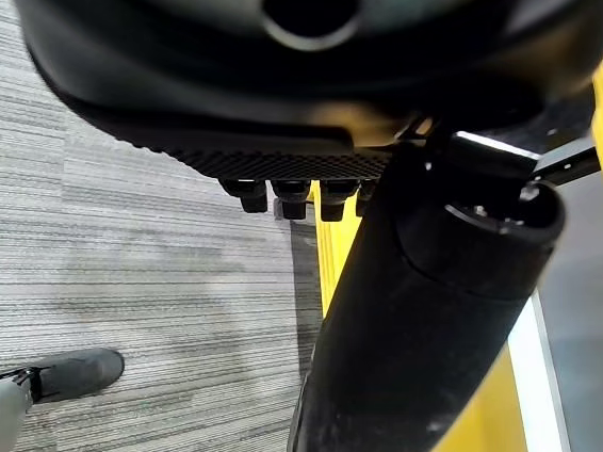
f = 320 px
depth diff pixel (239, 214) - pixel (246, 192)	556 mm.
depth at pixel (357, 341)	82 mm.
pixel (49, 285) z-depth	522 mm.
